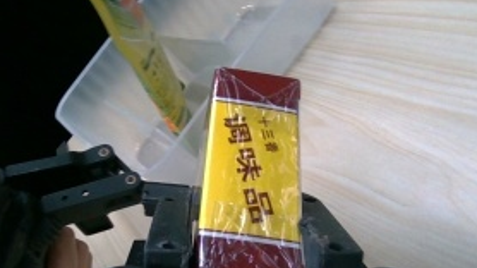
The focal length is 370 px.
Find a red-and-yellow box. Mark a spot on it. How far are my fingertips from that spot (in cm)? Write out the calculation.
Where the fingertips would meet: pixel (228, 212), depth ≈ 11.2 cm
Red-and-yellow box: pixel (251, 249), depth ≈ 8.0 cm
Forward = object depth − fingertip depth = 8.0 − 11.2 = -3.2 cm
Right of the fingertips ≈ 0.2 cm
Down from the fingertips ≈ 0.6 cm
Total distance = √(forward² + right² + down²) = √((-3.2)² + 0.2² + 0.6²) = 3.3 cm
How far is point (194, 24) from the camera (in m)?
0.389
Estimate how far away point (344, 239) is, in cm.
7.5
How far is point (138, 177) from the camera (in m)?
0.189
